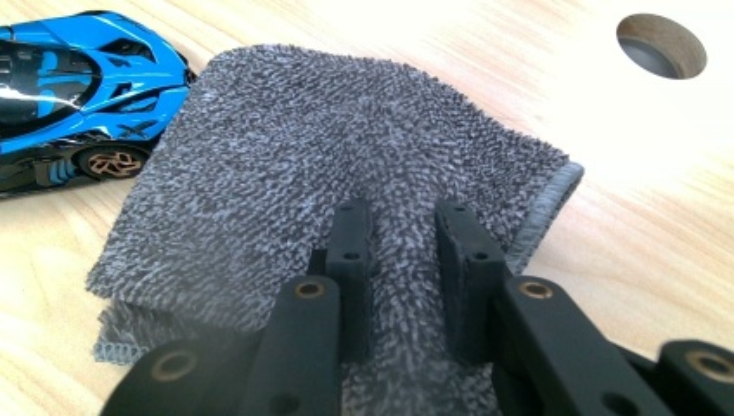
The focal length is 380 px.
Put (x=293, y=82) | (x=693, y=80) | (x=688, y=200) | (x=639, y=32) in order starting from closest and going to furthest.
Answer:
1. (x=293, y=82)
2. (x=688, y=200)
3. (x=693, y=80)
4. (x=639, y=32)

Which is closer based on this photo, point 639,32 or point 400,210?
point 400,210

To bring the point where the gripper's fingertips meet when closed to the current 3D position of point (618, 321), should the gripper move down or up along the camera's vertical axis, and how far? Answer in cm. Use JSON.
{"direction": "down", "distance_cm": 3.6}

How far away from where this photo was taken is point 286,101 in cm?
12.4

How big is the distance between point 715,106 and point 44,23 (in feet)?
0.999

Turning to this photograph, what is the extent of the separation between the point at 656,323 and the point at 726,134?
4.32 inches

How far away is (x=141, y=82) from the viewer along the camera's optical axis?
0.471 feet

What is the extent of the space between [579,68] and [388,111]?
0.127 metres

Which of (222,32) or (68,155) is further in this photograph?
(222,32)

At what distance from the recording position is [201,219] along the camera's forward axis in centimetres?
9.5

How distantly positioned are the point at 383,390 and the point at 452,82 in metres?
0.150

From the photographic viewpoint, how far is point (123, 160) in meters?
0.139

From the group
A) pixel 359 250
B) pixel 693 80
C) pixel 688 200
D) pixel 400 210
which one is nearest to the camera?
pixel 359 250

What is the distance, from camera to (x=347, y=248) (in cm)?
7.5

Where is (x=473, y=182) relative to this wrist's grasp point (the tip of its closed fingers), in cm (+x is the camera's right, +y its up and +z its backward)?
(2.3, 1.4, -0.1)

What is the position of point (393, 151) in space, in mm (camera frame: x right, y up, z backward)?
(8, 16, -112)

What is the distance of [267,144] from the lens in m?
0.110

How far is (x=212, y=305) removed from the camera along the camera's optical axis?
3.39 inches

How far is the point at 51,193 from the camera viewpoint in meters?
0.144

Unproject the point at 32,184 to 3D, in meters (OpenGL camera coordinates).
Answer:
(-0.122, 0.008, -0.137)

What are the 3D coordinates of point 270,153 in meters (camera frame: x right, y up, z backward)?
(-0.027, 0.015, -0.108)

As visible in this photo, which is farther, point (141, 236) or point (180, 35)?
point (180, 35)

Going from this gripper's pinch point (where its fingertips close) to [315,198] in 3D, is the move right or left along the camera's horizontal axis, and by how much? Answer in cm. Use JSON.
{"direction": "left", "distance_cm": 2.2}

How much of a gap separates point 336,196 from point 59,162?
105 mm

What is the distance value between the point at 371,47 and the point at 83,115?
12.5cm

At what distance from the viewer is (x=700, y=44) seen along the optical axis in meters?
0.210

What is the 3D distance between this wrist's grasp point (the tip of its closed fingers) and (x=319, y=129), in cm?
4.0
